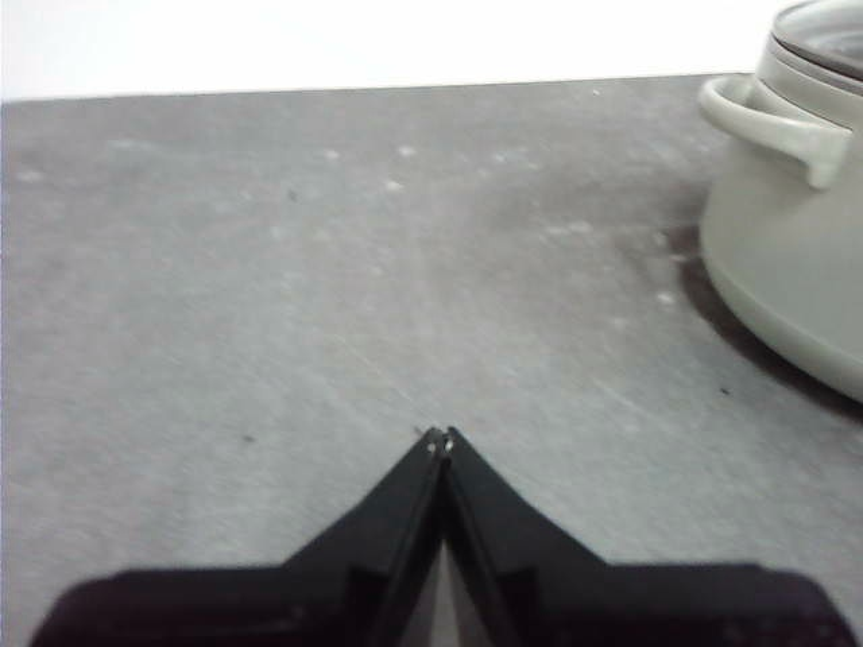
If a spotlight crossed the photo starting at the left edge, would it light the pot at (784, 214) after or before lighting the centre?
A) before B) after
B
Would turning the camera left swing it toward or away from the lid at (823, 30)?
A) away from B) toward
A
